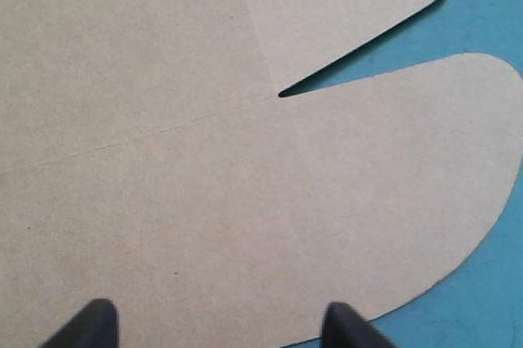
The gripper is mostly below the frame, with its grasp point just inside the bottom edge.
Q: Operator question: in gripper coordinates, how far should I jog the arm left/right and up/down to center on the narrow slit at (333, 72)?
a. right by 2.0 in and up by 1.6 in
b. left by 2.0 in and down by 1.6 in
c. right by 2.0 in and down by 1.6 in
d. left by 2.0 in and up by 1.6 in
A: a
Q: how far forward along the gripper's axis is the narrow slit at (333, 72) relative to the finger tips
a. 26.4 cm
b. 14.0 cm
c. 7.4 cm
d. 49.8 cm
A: b
